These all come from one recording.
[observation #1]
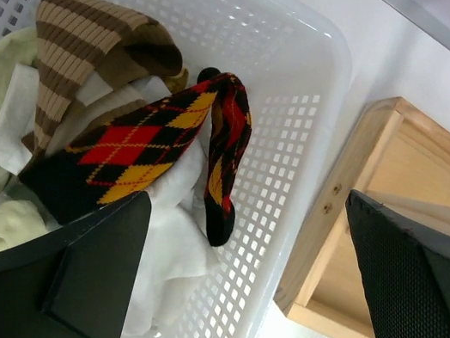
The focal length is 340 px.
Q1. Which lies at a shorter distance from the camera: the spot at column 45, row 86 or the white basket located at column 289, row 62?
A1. spot at column 45, row 86

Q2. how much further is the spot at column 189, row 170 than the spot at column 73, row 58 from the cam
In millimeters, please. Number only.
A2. 67

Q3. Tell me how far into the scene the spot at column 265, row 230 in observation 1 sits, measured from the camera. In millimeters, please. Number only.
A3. 257

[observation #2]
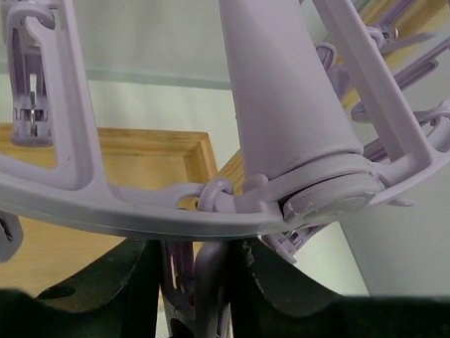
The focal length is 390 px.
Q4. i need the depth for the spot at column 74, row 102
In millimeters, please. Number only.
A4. 93

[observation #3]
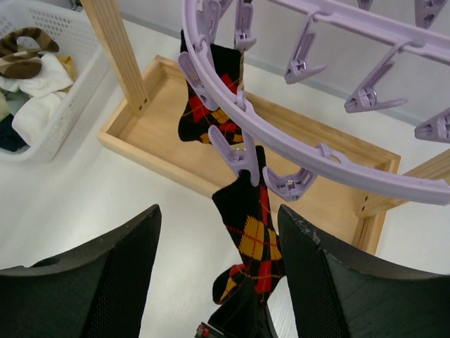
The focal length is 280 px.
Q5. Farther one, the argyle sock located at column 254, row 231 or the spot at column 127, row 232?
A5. argyle sock located at column 254, row 231

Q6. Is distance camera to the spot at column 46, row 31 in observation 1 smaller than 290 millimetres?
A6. Yes.

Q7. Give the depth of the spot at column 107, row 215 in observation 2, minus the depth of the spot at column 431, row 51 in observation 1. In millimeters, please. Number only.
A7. -295

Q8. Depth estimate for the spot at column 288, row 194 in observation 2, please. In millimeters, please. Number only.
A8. 104

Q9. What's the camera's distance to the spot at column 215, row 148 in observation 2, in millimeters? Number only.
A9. 651

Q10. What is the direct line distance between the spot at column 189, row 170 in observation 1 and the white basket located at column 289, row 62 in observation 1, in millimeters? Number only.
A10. 121

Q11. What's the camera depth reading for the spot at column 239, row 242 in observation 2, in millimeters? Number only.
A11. 108

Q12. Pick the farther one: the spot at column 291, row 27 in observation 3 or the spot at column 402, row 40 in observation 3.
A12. spot at column 291, row 27 in observation 3

